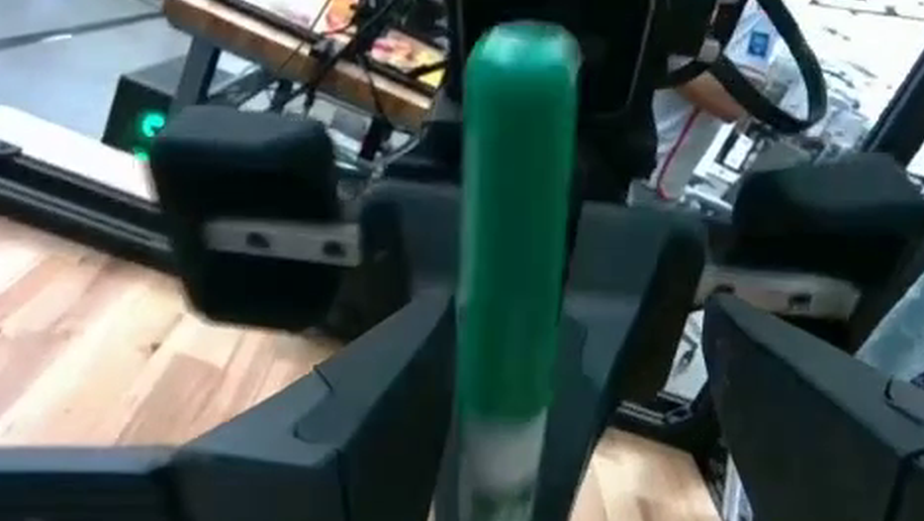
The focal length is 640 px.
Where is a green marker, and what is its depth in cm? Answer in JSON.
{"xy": [523, 60], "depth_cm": 5.7}
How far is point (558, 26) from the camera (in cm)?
14.9
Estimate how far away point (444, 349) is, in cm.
9.2
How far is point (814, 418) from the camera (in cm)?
7.4
